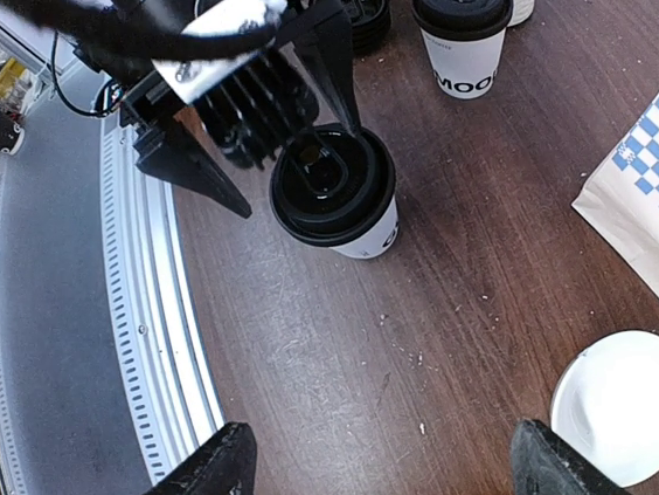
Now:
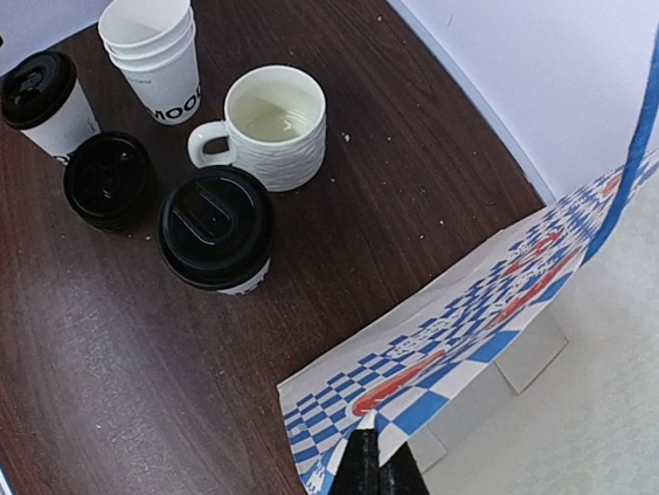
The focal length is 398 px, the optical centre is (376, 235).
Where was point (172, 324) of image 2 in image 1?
[403, 121]
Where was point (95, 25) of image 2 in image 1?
out of view
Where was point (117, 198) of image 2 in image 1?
[357, 20]
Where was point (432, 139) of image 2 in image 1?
[622, 4]
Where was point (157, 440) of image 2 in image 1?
hidden
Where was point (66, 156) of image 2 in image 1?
hidden
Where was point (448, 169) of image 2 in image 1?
[639, 25]
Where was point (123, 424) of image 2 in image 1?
hidden
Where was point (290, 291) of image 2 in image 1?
[515, 98]
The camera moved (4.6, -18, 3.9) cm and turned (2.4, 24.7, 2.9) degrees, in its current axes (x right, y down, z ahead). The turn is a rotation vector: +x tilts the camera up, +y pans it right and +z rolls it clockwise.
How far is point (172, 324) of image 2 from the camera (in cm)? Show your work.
In image 1: (403, 121)
Lens distortion: too large to triangulate
Estimated depth ~ 33.3 cm
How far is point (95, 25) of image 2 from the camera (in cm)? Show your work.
In image 1: out of view, so can't triangulate
Estimated depth ~ 41.9 cm
